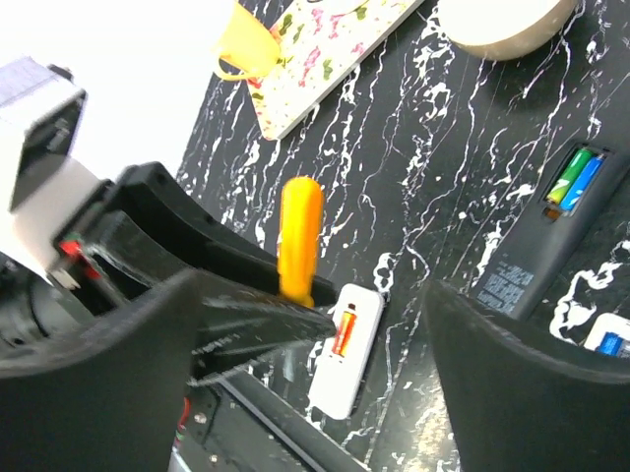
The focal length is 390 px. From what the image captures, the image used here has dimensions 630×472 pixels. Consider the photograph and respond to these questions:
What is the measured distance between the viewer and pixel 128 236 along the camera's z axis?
15.5 centimetres

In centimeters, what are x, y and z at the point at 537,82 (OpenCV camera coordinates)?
(19.6, -14.2, 34.2)

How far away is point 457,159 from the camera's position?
0.38 metres

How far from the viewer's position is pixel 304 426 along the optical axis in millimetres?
426

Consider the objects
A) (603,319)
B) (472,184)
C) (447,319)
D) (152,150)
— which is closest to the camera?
(447,319)

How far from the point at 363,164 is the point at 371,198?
46 mm

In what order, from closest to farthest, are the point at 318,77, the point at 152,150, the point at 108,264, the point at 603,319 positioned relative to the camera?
the point at 108,264
the point at 603,319
the point at 318,77
the point at 152,150

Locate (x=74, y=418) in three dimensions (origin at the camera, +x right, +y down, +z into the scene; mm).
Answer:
(-46, 33, 71)

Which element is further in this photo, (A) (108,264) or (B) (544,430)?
(A) (108,264)

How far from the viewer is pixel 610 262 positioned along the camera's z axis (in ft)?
0.91

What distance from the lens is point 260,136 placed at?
1.996ft

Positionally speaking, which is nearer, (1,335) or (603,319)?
(1,335)

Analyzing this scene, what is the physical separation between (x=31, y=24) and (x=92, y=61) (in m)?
0.09

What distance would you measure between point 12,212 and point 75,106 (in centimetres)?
4.5

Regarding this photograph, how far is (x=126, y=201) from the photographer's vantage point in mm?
177

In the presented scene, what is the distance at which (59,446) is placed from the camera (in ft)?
0.22

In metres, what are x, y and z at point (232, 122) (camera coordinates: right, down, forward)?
(-0.151, -0.207, 0.674)

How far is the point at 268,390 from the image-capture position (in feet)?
1.56

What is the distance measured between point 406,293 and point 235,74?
543 millimetres

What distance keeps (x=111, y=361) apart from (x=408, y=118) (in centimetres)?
40.8

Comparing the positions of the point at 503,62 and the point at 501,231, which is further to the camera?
the point at 503,62

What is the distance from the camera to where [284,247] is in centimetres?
18.3

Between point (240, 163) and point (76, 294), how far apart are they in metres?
0.50
